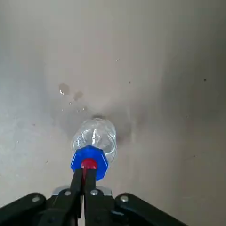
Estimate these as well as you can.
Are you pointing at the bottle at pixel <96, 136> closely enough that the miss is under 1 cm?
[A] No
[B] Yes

A

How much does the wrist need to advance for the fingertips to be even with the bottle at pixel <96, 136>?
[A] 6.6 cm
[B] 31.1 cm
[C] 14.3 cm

A

